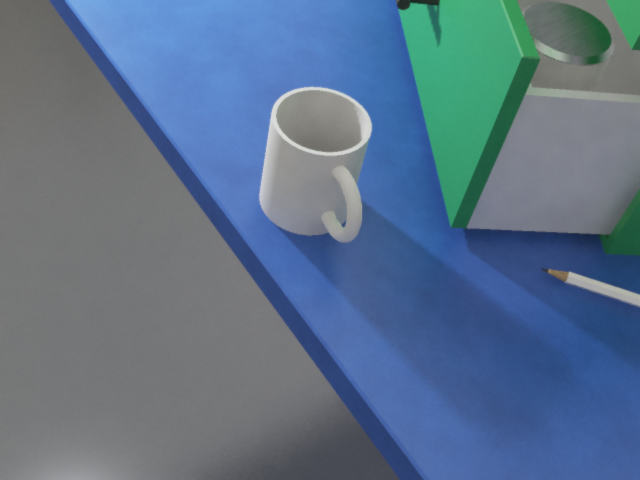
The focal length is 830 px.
Query: How far away from the viewer does the mug seen at 311,175 sit? Use a full sentence.
Result: The camera sees the mug seen at 311,175 at a depth of 55.5 centimeters.
Query: For this image, determine the depth of pixel 590,236. Use a full sentence.
Result: Pixel 590,236 lies at roughly 64.5 centimeters from the camera.
Query: is pixel 135,237 nearer to camera compared to pixel 551,350
Result: no
Query: Q: distance between pixel 551,350 and the mug seen at 311,175? Use a full sentence.
Result: The estimated distance from the mug seen at 311,175 to pixel 551,350 is 20.2 centimeters.
Query: Given pixel 537,130 and pixel 372,91, return the one closer to the camera. Use a full sentence.
Result: Of pixel 537,130 and pixel 372,91, the lower depth value goes to pixel 537,130.
Query: Guess how far pixel 529,76 is from the lens. Use a full sentence.
Result: The range from the camera to pixel 529,76 is 51.0 centimeters.
